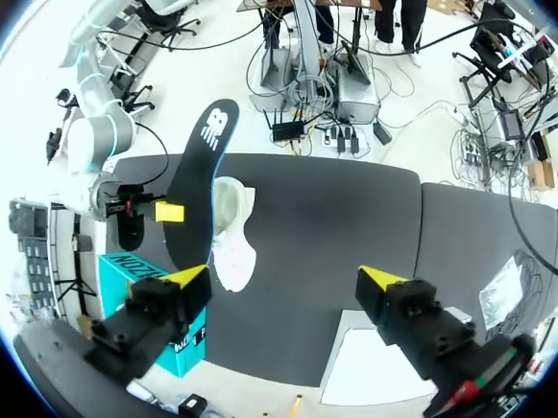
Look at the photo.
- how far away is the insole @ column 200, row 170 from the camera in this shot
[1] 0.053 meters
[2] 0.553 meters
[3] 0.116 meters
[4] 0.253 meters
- [4] 0.253 meters
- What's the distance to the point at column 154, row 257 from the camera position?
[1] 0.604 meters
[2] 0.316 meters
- [1] 0.604 meters
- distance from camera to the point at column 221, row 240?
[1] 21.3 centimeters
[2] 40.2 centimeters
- [2] 40.2 centimeters
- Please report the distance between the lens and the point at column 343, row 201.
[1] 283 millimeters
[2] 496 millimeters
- [2] 496 millimeters
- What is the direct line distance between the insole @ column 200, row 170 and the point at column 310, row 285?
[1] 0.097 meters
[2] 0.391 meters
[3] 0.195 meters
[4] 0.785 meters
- [2] 0.391 meters
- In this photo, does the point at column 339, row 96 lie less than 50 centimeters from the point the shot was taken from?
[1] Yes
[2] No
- [2] No
